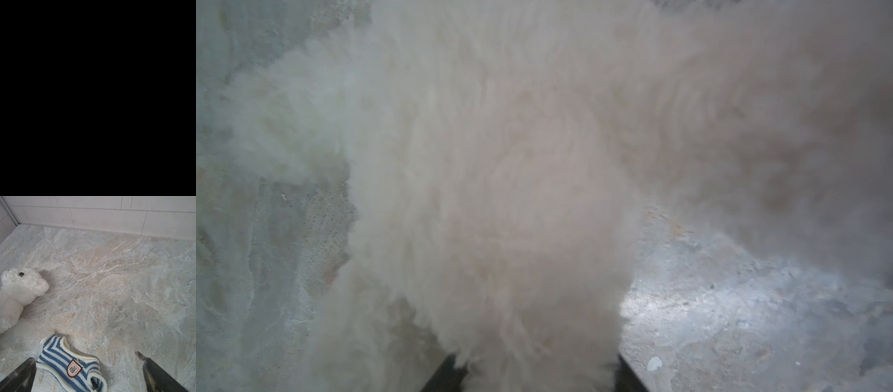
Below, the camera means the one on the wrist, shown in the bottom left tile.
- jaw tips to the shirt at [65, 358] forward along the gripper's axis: 13cm
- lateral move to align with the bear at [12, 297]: left 24cm
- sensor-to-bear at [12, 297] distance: 36cm
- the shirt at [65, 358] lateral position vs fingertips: left 5cm
